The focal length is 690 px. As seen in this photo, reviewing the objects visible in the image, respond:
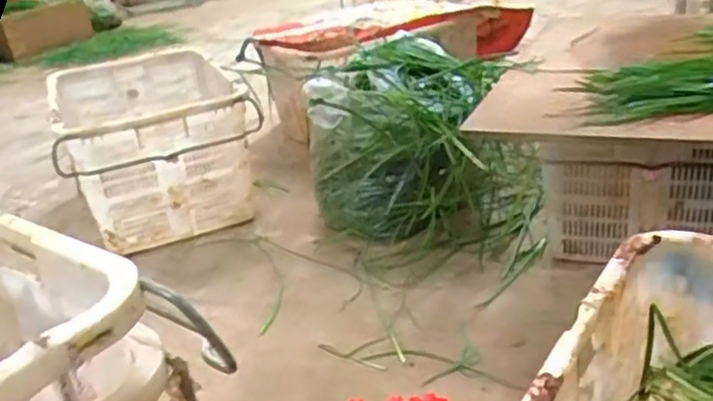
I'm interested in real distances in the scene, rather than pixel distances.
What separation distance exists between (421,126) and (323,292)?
418 mm

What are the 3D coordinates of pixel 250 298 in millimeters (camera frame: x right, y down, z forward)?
(-226, 210, 1472)

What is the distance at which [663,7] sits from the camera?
2630 mm

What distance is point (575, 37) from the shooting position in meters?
1.602

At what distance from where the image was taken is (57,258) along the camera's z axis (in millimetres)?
590

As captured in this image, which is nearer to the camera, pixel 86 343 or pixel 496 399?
pixel 86 343

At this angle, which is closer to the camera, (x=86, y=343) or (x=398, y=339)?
(x=86, y=343)

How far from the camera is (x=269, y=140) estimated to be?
82.14 inches

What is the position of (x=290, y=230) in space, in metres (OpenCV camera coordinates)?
(-0.175, 0.081, 1.842)

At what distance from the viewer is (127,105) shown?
208.4 cm

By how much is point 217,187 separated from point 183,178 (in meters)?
0.092

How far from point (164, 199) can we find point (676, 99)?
1.126 meters

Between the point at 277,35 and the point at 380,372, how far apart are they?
1165 millimetres

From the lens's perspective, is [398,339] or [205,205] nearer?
[398,339]

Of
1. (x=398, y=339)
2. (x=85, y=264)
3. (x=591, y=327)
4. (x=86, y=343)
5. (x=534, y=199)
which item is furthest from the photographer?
(x=534, y=199)

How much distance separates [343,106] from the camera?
148.8 cm

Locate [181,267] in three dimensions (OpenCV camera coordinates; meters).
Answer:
(-0.399, 0.152, 1.575)

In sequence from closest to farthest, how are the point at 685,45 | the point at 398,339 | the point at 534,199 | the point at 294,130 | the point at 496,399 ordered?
1. the point at 496,399
2. the point at 398,339
3. the point at 685,45
4. the point at 534,199
5. the point at 294,130

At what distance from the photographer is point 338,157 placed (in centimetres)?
160.5

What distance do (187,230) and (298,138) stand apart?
548 millimetres

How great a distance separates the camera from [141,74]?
205.6 centimetres

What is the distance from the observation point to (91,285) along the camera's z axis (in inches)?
22.62

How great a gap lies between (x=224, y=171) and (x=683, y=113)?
1026 mm
